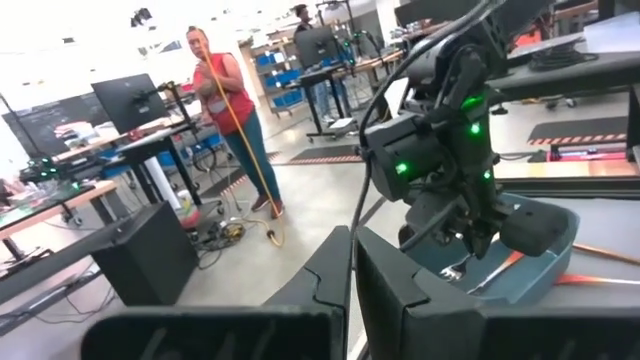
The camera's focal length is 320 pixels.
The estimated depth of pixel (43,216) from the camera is 193.5 cm.
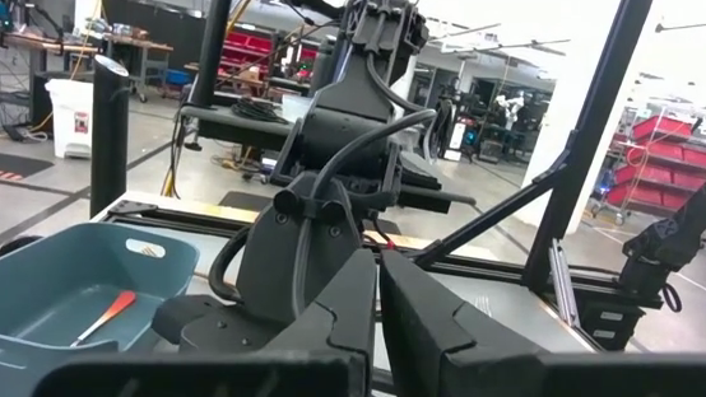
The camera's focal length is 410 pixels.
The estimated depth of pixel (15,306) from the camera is 36.4 cm.
